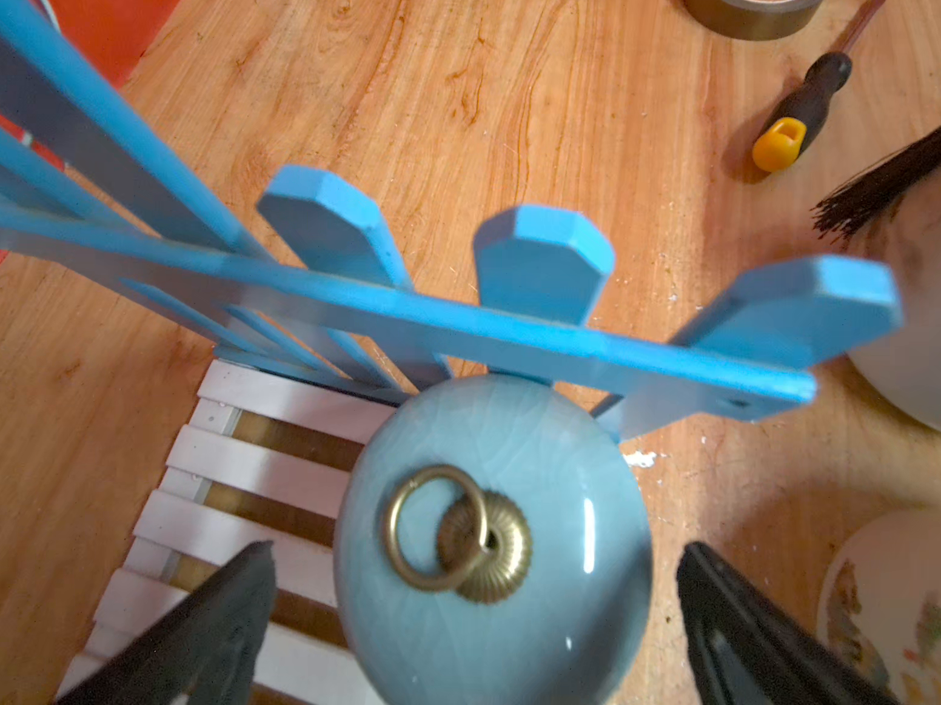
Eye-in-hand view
Query: Where does the tape roll sit laterally compared with the fingertips? No need to be exact.
Result: Right: 20 cm.
Query: Across and up/down, how far is the screwdriver from where the TCP is pointing? No need to be exact.
Result: Right: 19 cm, then up: 8 cm.
Query: How far must I push the gripper forward so the fingertips line up with the screwdriver? No need to be exact.
Result: Approx. 20 cm.
Query: How much reach is still needed along the approach axis to get level with the tape roll? No need to be exact.
Result: Approx. 30 cm.
